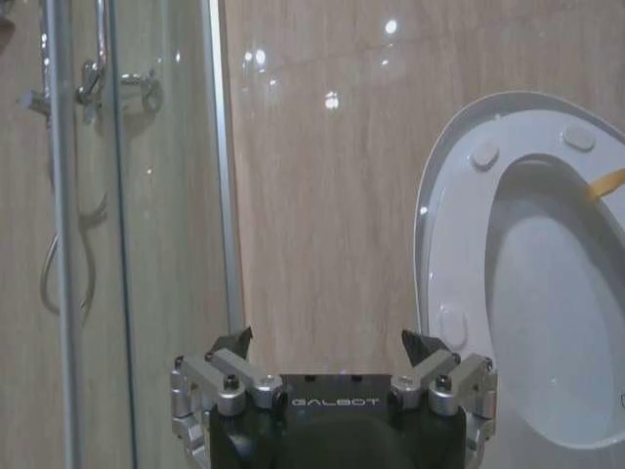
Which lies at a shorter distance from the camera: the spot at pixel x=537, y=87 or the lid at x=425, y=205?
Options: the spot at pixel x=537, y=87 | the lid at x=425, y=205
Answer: the lid at x=425, y=205
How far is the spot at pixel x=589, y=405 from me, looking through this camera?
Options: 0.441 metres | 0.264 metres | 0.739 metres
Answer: 0.441 metres
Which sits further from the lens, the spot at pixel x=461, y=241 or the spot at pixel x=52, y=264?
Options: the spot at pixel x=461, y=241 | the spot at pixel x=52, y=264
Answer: the spot at pixel x=52, y=264
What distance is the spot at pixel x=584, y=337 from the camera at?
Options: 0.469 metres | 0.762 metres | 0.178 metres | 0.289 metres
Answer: 0.469 metres
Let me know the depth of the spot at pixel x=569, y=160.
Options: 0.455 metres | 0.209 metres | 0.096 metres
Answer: 0.455 metres
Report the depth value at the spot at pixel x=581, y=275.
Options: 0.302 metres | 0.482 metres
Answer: 0.482 metres
